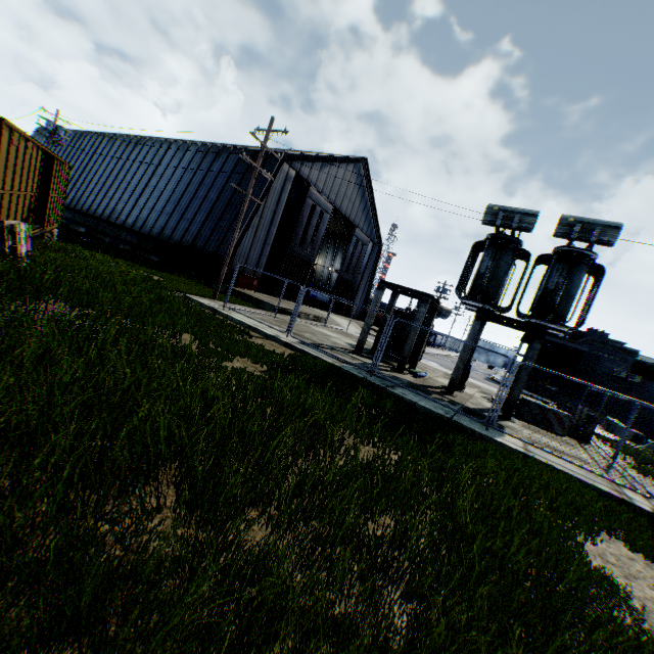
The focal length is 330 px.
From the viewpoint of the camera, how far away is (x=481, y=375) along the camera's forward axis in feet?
115

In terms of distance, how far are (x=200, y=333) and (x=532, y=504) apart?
801 cm

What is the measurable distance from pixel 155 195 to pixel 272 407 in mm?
32134

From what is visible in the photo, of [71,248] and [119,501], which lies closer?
[119,501]

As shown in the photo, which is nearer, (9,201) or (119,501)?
(119,501)

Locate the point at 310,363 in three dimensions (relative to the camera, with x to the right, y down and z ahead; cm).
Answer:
(-50, 107, 964)

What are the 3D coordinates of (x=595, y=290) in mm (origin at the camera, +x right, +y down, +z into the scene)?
(9684, -1310, 11805)

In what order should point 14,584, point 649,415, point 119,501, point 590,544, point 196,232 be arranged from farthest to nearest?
point 649,415 > point 196,232 > point 590,544 > point 119,501 > point 14,584

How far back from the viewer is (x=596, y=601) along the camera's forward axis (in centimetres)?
346

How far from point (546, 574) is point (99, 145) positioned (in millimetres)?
50594

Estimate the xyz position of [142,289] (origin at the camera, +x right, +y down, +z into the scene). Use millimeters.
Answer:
(-6381, -1290, 11312)

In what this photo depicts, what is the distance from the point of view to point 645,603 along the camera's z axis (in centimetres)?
392

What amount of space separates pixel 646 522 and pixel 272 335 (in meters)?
10.8

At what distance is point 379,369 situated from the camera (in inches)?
525

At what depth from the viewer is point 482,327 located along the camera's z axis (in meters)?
14.8

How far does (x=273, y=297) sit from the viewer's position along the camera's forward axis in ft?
92.9

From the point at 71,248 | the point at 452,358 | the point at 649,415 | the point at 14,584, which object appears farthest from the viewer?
the point at 452,358

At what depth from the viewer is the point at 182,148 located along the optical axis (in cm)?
3089

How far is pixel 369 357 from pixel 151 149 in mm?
32554

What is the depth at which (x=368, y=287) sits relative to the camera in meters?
46.5

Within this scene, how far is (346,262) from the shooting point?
3894cm

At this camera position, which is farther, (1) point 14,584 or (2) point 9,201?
(2) point 9,201

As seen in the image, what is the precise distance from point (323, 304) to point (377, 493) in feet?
143
